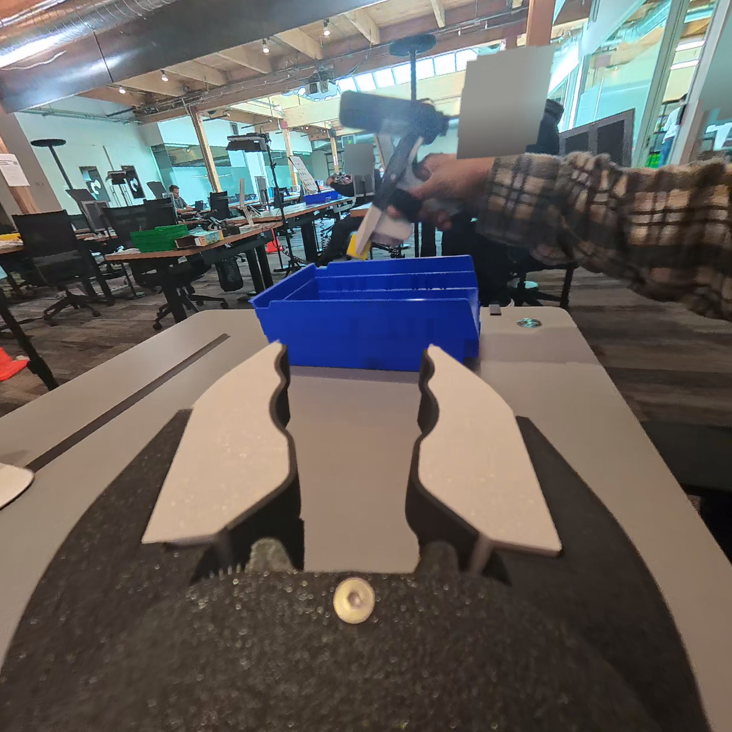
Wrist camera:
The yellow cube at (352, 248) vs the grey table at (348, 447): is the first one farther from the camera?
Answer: yes
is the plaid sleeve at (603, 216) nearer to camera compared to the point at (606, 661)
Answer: no
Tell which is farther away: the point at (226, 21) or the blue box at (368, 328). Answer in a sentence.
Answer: Looking at the point at (226, 21) and the blue box at (368, 328), the one further back is the point at (226, 21).
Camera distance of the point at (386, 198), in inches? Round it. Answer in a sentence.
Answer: Seen from the camera, the point at (386, 198) lies at a depth of 15 inches.
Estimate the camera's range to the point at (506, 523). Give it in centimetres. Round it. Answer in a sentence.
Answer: The camera sees the point at (506, 523) at a depth of 6 centimetres.
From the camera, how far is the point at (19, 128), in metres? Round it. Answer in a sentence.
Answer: The distance between the lens and the point at (19, 128) is 4.93 metres.
